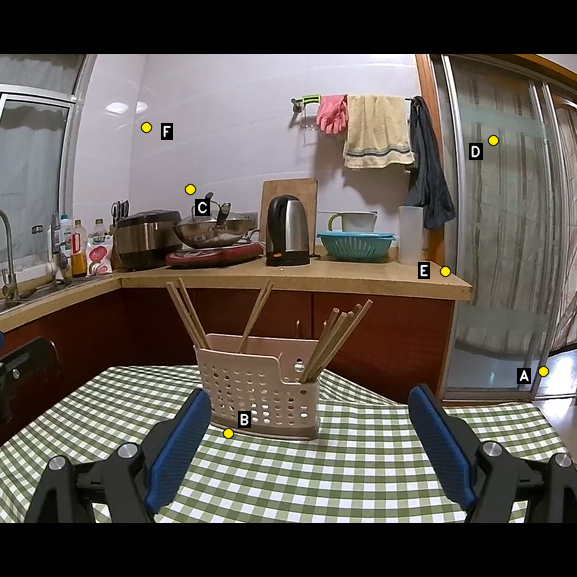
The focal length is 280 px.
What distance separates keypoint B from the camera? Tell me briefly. From the lens, keypoint B is about 40.6 cm away.
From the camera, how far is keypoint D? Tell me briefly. From the viewpoint of this photo, keypoint D is 111.4 cm away.
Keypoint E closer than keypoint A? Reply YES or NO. YES
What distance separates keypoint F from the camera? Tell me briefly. Keypoint F is at a depth of 142.6 cm.
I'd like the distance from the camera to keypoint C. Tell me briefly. The estimated depth of keypoint C from the camera is 140.3 cm.
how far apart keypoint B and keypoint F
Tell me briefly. Between keypoint B and keypoint F, the distance is 182.5 cm.
